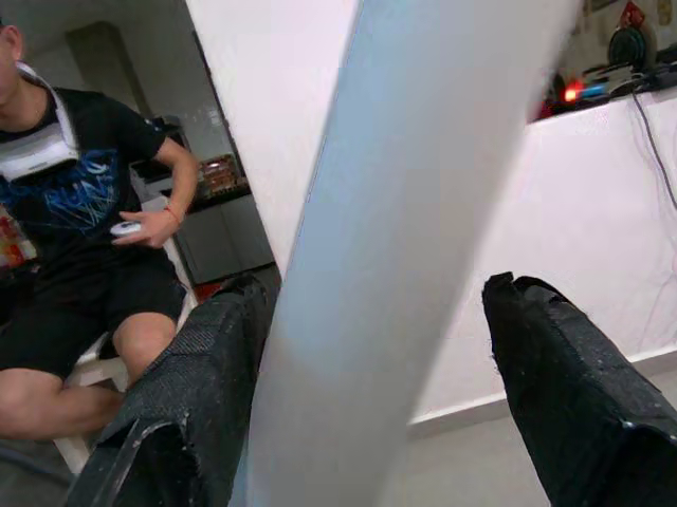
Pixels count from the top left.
- Please report the distance between the lens and the spot at pixel (333, 146). In centimeters, please. Reply in plain English.
- In camera coordinates, the spot at pixel (333, 146) has a depth of 6.9 cm.
- What distance separates the spot at pixel (182, 380) from the spot at pixel (333, 146) (centimeters)? Reply in plain English.
- distance from the spot at pixel (182, 380) to the spot at pixel (333, 146) is roughly 4.4 cm
- Farther one, the spot at pixel (154, 154) or the spot at pixel (285, 468)? Reply in plain English.
- Of the spot at pixel (154, 154) and the spot at pixel (285, 468), the camera is farther from the spot at pixel (154, 154).
- Quick one: depth of the spot at pixel (545, 386) (centimeters)? Reply in plain English.
- In camera coordinates, the spot at pixel (545, 386) has a depth of 7.2 cm.
- For this image, determine the depth of the spot at pixel (182, 380). In centimeters, please. Reply in plain English.
- The spot at pixel (182, 380) has a depth from the camera of 6.5 cm.
- Which has the larger distance to the camera, the spot at pixel (412, 147) or the spot at pixel (94, 315)? Reply in plain English.
- Of the spot at pixel (412, 147) and the spot at pixel (94, 315), the more distant from the viewpoint is the spot at pixel (94, 315).
